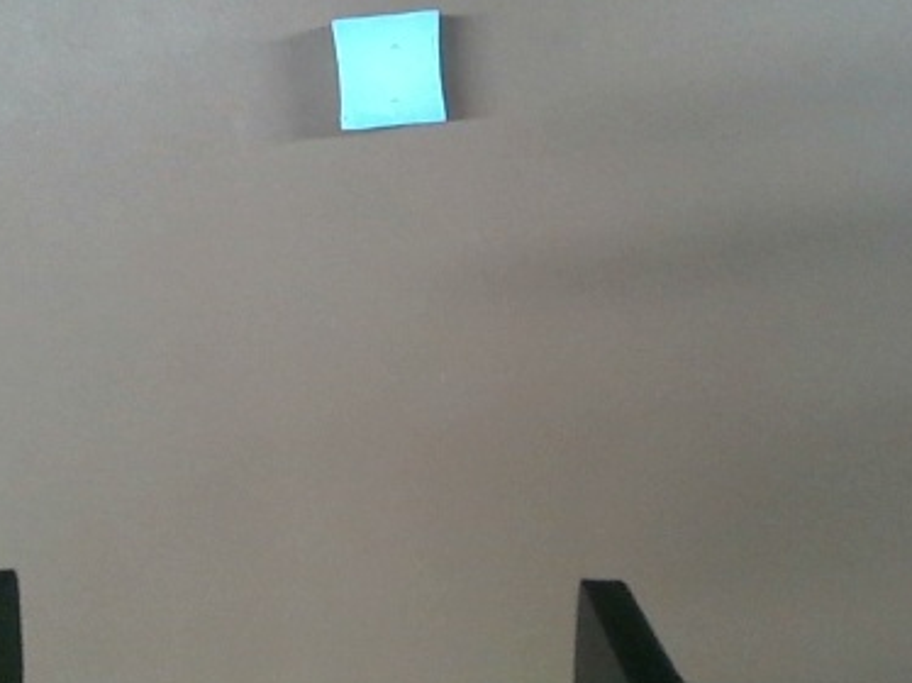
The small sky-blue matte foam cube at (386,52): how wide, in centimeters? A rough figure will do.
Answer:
6 cm.
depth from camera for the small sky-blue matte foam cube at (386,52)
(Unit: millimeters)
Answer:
526 mm.
